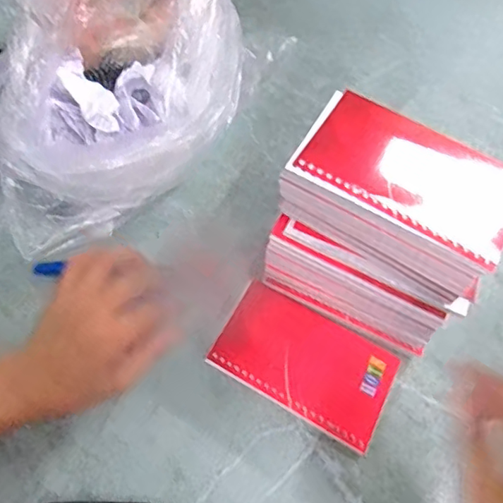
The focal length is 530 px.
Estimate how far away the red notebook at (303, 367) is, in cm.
40.6
